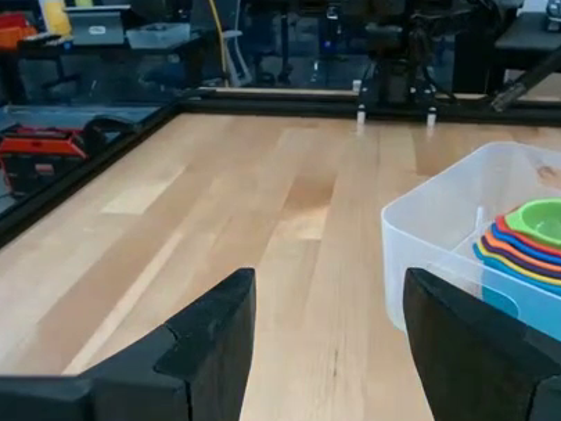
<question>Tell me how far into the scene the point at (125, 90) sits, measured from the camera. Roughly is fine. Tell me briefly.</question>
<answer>That's 12 feet.</answer>
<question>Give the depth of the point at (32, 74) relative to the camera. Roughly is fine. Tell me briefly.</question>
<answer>Estimated at 13 feet.</answer>
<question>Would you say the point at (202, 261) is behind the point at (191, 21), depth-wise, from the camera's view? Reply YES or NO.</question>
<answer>NO</answer>
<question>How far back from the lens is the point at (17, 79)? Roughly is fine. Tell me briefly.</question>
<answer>13 feet from the camera.</answer>
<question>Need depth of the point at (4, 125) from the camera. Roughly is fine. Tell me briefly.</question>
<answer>It's roughly 12 feet from the lens.</answer>
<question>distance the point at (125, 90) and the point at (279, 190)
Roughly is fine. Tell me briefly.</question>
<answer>I'd say 12 feet.</answer>
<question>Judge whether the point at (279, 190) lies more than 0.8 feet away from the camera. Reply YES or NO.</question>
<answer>YES</answer>
